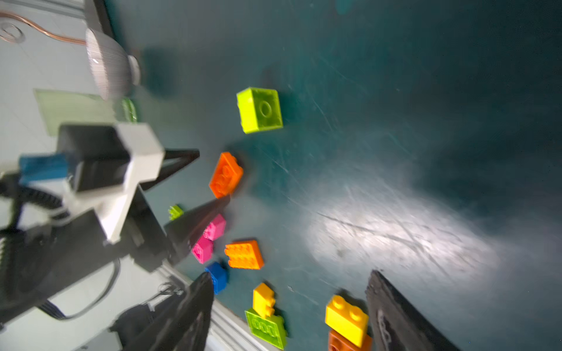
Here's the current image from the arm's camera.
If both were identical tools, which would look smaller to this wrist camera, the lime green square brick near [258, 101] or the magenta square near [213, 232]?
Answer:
The magenta square
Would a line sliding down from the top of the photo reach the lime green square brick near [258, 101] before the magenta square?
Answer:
Yes
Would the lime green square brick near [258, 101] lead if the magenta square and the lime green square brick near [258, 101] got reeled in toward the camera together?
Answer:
Yes
